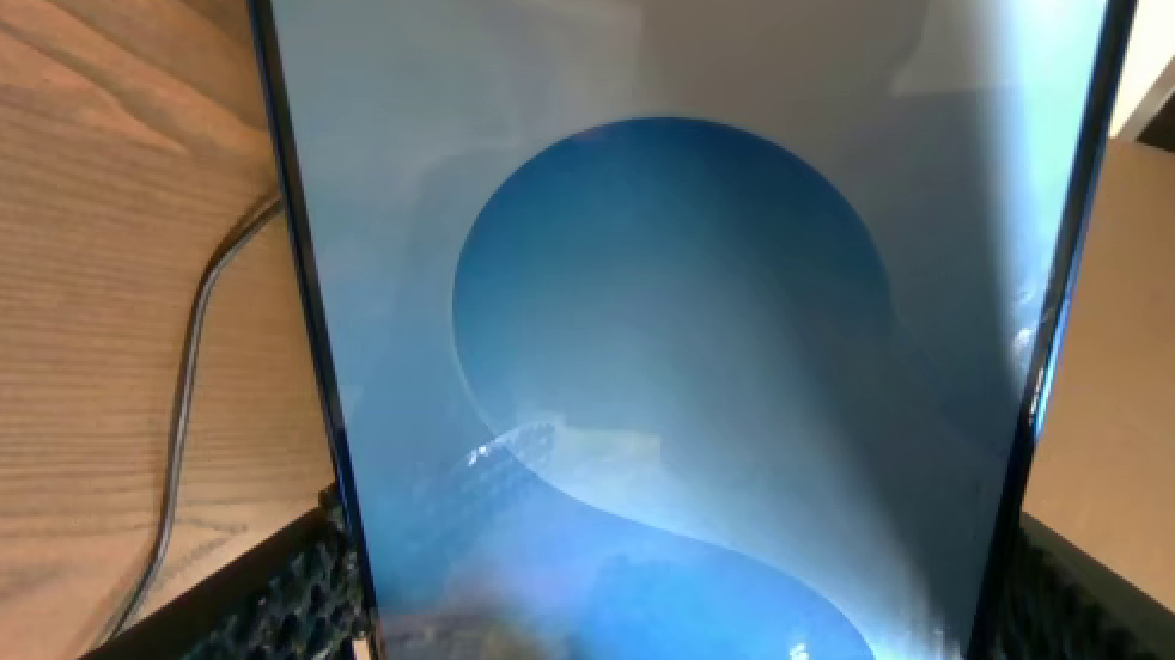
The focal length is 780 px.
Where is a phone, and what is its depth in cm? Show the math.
Position in the image: (695, 87)
Endpoints: (302, 279), (1070, 279)
Apparent size = 1070 - 302 = 768 px
Real size ≈ 7.6 cm
Distance from the camera = focal length × real size / apparent size = 780 × 7.6 / 768 = 7.7 cm
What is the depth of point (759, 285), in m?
0.076
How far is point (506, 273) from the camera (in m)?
0.077
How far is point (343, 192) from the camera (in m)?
0.075
